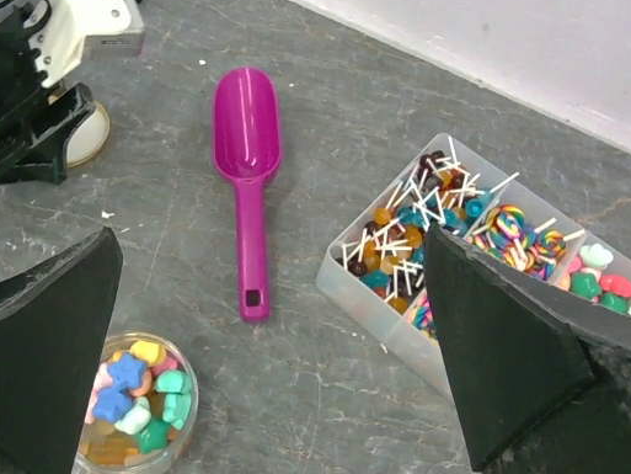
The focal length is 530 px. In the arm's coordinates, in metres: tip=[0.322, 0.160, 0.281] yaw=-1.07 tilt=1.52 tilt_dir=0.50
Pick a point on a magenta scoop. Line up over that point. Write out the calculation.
Magenta scoop: at (247, 140)
Where the gripper would land: (231, 434)
Error right in the picture ≈ 0.000 m
Error up in the picture ≈ 0.226 m
Picture right, in the arm's axes = (cos(yaw), sin(yaw)) = (cos(-1.07), sin(-1.07)) = (0.480, -0.877)
Picture up, in the arm's axes = (-sin(yaw), cos(yaw)) = (0.877, 0.480)
Move = error right * picture right + error up * picture up = 0.000 * (0.480, -0.877) + 0.226 * (0.877, 0.480) = (0.198, 0.108) m
New position = tip + move = (0.322, 0.160) + (0.198, 0.108) = (0.520, 0.268) m
Length of the move = sqrt(0.198^2 + 0.108^2) = 0.226 m
Lined up before moving (within 0.02 m)? 0.226 >= 0.02, so no
